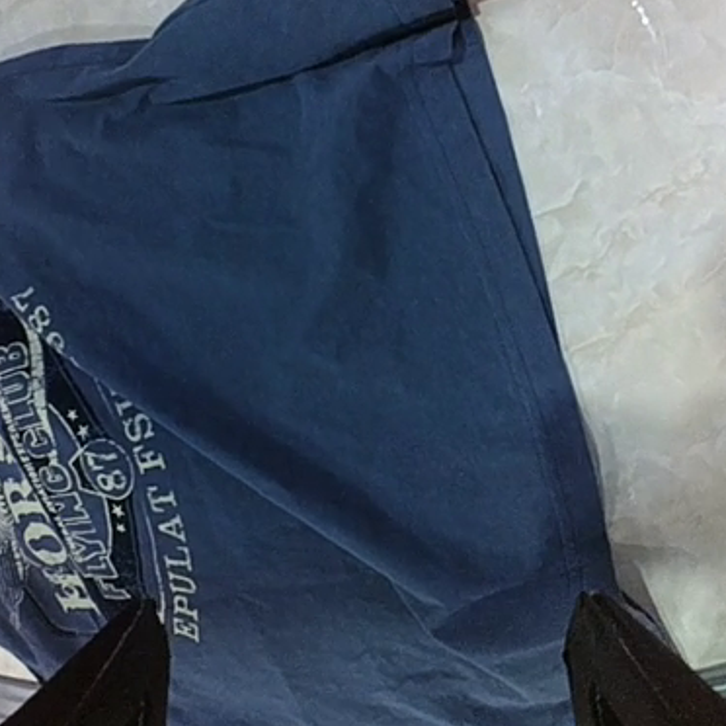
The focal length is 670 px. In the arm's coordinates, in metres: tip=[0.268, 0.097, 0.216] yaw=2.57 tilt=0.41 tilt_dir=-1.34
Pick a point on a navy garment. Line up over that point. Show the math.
Navy garment: pixel (186, 330)
Where the gripper would land: (504, 344)
Error right in the picture ≈ -0.158 m
Error up in the picture ≈ 0.001 m
Picture right, in the arm's axes = (cos(yaw), sin(yaw)) = (cos(2.57), sin(2.57)) = (-0.841, 0.541)
Picture up, in the arm's axes = (-sin(yaw), cos(yaw)) = (-0.541, -0.841)
Move = error right × picture right + error up × picture up = -0.158 × (-0.841, 0.541) + 0.001 × (-0.541, -0.841) = (0.132, -0.086) m
Goal = tip + move = (0.268, 0.097) + (0.132, -0.086) = (0.400, 0.011) m
Distance to move = √(0.132² + (-0.086)²) = 0.158 m
Already lined up (within 0.02 m)? 0.158 ≥ 0.02, so no
